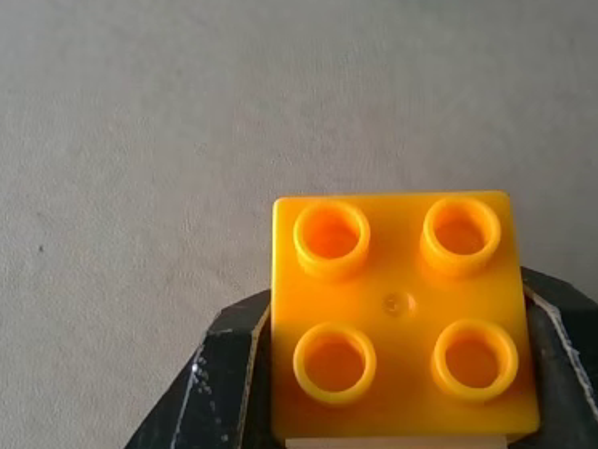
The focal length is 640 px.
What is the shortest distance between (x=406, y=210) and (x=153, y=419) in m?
0.042

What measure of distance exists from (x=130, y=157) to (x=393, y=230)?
0.086 m

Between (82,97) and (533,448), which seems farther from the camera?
(82,97)

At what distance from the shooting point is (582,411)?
0.063 m

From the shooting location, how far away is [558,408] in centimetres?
6.9

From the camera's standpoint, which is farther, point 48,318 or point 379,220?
point 48,318

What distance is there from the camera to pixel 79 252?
0.141m

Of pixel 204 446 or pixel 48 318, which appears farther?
pixel 48 318

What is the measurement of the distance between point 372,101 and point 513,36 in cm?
4.0

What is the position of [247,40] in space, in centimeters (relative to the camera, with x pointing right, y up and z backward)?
(-1.3, 4.6, -16.4)

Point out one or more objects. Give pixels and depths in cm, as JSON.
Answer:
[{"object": "yellow cube", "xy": [393, 324], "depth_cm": 7.9}]

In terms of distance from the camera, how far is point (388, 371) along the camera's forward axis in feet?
0.252

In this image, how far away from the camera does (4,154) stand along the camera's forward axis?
15.4cm

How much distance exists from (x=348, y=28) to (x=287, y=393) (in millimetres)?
112

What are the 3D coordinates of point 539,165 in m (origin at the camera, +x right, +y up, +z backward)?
(0.055, 0.013, -0.143)

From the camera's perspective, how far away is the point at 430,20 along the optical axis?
0.162 meters

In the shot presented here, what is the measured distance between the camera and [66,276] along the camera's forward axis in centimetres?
13.9

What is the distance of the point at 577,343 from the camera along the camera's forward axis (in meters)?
0.070
